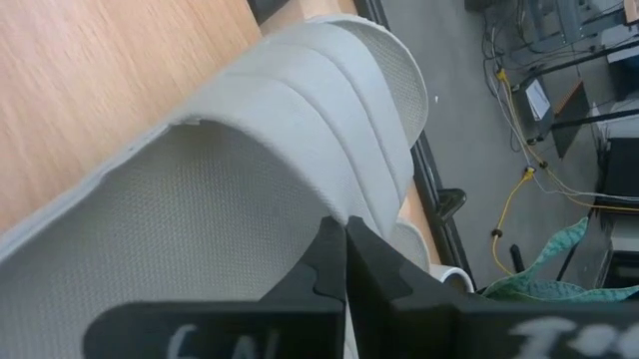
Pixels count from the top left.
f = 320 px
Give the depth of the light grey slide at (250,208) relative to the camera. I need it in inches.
About 5.9 inches
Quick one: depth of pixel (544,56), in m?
About 2.885 meters
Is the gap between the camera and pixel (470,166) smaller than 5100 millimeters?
Yes
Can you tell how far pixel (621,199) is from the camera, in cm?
About 377.4 centimeters
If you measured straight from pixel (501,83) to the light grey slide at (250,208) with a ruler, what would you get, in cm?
About 326.7 centimeters
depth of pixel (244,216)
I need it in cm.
About 15.1 centimeters
